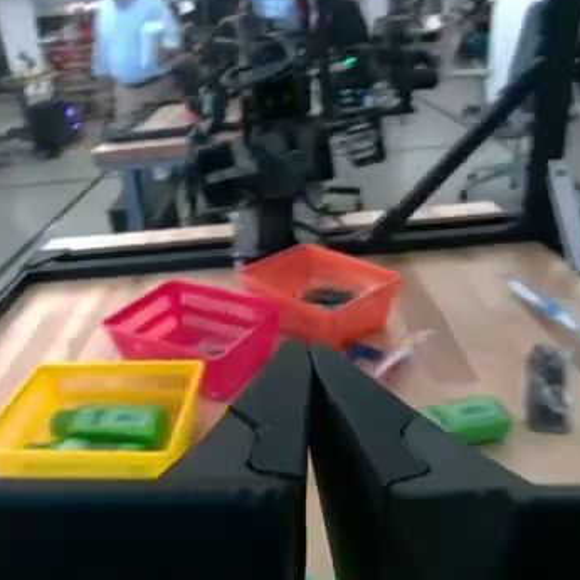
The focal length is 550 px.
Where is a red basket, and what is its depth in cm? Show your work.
Position in the image: (306, 268)
Edge pixels: (243, 268), (387, 317)
Apparent span = sqrt((387 - 243)^2 + (317 - 268)^2) = 152 px
Actual span: about 16.8 cm
Distance from the camera = focal length * actual span / apparent span = 550 * 16.8 / 152 = 60.8 cm
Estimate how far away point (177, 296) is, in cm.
61.6
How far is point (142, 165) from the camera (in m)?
1.832
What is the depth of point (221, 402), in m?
0.505
